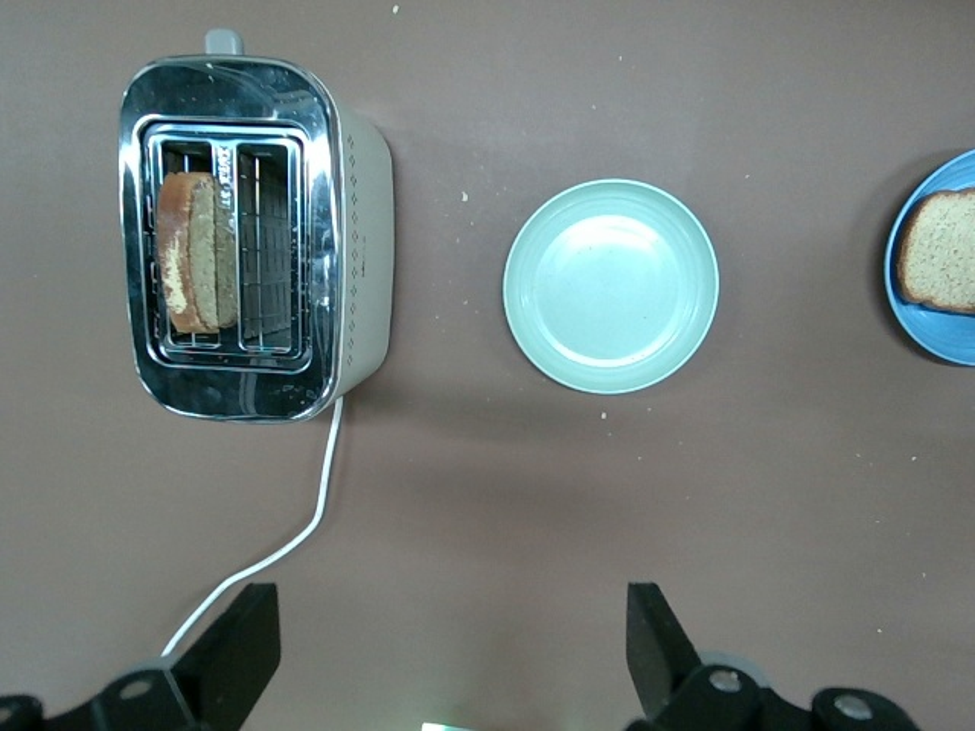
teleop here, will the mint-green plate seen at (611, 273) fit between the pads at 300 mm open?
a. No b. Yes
b. Yes
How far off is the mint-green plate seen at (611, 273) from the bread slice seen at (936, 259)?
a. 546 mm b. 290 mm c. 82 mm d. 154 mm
b. 290 mm
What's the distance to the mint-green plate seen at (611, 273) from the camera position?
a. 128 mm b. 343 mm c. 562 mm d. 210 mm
c. 562 mm
